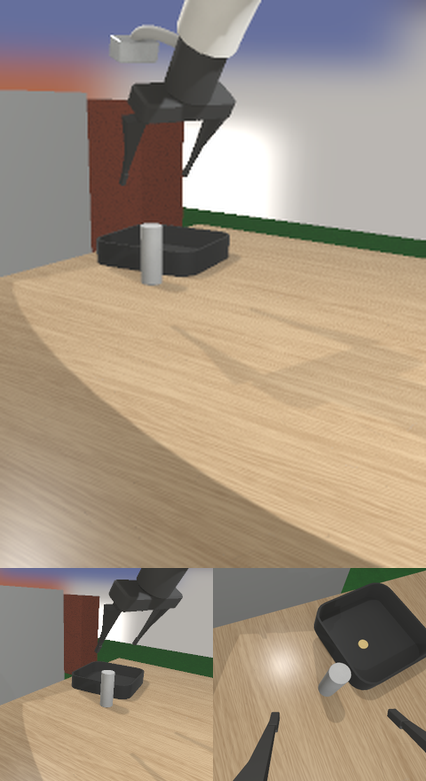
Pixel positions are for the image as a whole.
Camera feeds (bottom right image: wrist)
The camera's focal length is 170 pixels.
Please say distance from gripper finger tip until the coin. Give it in centimetres. Roughly is fine. 24 centimeters
What's the distance from the claw tips to the cylinder, in centimetres? Roughly is fine. 9 centimeters
distance gripper fingertips→the tray, in centimetres? Roughly is fine. 28 centimeters
